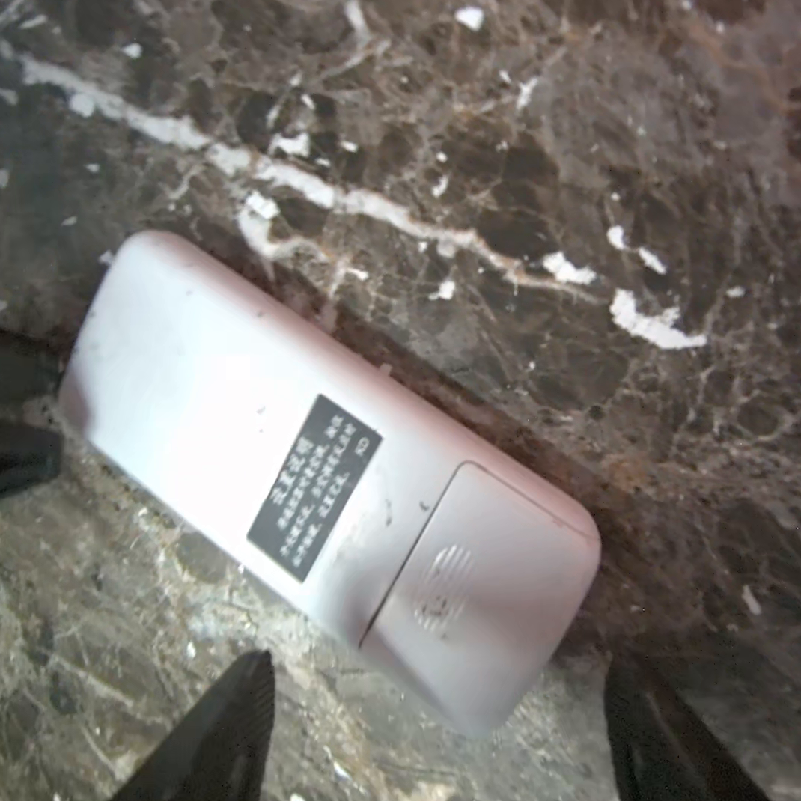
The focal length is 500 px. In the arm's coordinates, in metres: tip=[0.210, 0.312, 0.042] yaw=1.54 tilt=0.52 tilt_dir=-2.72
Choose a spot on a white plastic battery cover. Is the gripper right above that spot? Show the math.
White plastic battery cover: at (444, 571)
Where the gripper would land: (447, 641)
Gap right in the image ≈ 0.000 m
Gap up in the image ≈ 0.014 m
Image right, in the arm's axes = (cos(yaw), sin(yaw)) = (cos(1.54), sin(1.54)) = (0.031, 1.000)
Image up, in the arm's axes = (-sin(yaw), cos(yaw)) = (-1.000, 0.031)
Move = gap right × image right + gap up × image up = 0.000 × (0.031, 1.000) + 0.014 × (-1.000, 0.031) = (-0.014, 0.000) m
New position = tip + move = (0.210, 0.312) + (-0.014, 0.000) = (0.196, 0.312) m
Length of the move = √((-0.014)² + 0.000²) = 0.014 m
Lined up (within 0.02 m)? 0.014 < 0.02, so yes
